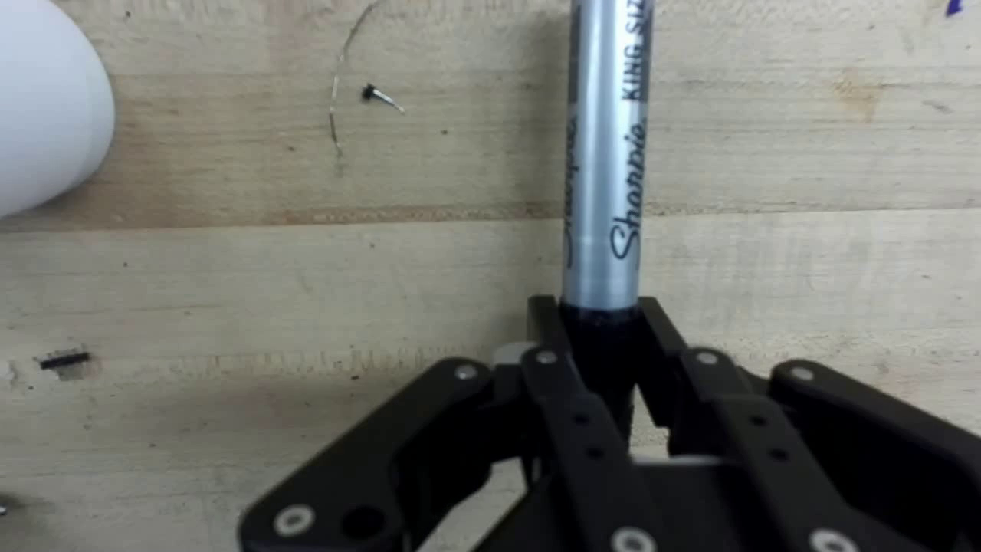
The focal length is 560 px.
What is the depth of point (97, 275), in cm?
18.5
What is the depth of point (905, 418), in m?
0.105
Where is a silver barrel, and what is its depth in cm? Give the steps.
Location: (605, 185)
Opposite edges: (567, 154), (644, 156)
Size in pixels = √((644 − 567)² + (156 − 154)²) = 77 px
True size ≈ 2.0 cm
Depth = focal length × true size / size in pixels = 560 × 2.0 / 77 = 14.5 cm
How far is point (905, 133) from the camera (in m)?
0.187
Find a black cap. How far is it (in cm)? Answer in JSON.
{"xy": [602, 349], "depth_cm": 15.2}
